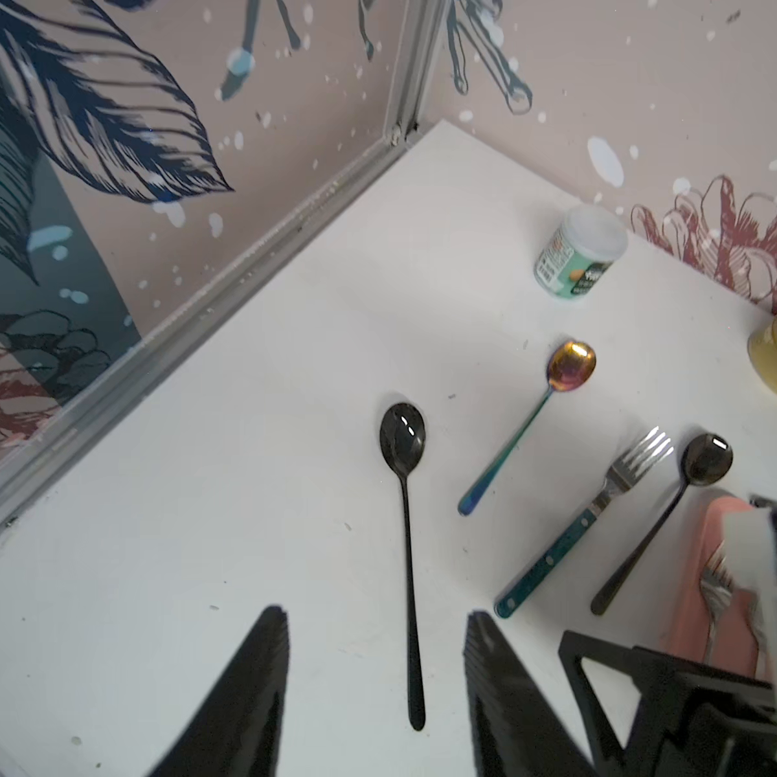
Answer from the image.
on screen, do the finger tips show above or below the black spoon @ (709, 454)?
below
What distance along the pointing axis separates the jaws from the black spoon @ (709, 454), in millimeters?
269 mm
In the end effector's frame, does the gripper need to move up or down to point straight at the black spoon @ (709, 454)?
down
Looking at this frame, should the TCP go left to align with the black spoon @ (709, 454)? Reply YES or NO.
NO
